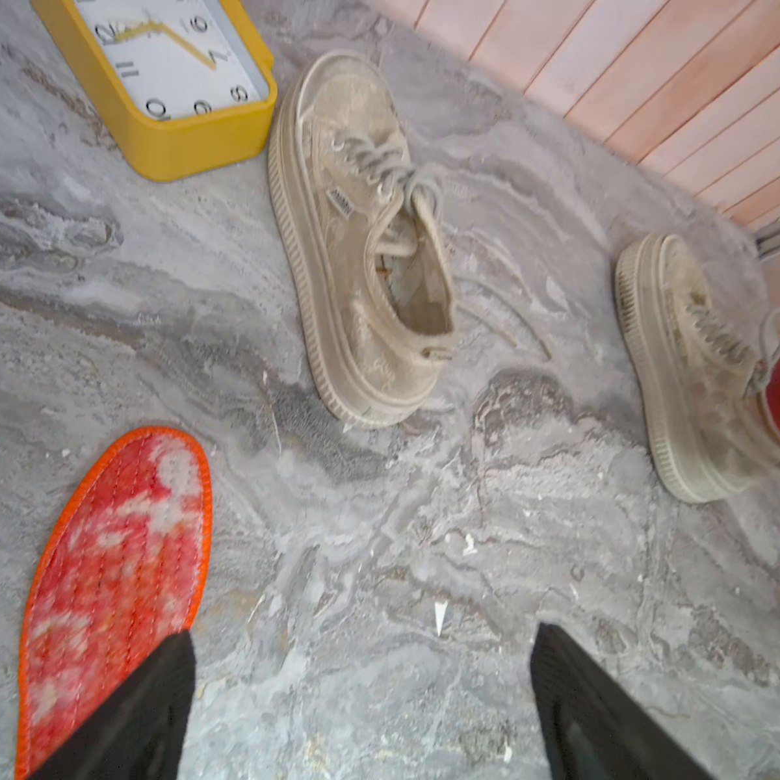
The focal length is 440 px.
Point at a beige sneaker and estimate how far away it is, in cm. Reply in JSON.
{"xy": [355, 201], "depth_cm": 24.7}
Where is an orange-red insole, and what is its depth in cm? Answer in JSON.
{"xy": [121, 570], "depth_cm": 21.2}
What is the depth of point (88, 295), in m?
0.24
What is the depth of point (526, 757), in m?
0.28
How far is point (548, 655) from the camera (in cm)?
8.7
